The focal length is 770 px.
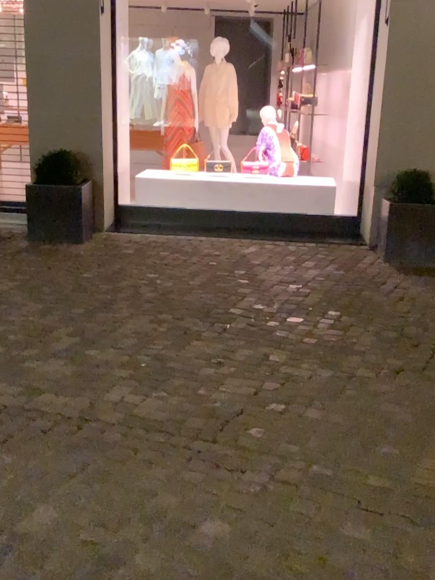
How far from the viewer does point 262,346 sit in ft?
14.3

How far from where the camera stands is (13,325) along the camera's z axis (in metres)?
4.66

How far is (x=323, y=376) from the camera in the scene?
395 centimetres

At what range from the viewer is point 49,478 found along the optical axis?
2.82 m

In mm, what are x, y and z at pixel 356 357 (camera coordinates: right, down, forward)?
(762, 372, 4200)

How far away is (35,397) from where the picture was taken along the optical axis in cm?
358

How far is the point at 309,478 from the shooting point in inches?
114

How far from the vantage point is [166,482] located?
283 centimetres

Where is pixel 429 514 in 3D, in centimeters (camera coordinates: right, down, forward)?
(74, 78, 264)

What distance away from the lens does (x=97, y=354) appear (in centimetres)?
420

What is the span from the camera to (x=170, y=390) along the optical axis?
3.72m
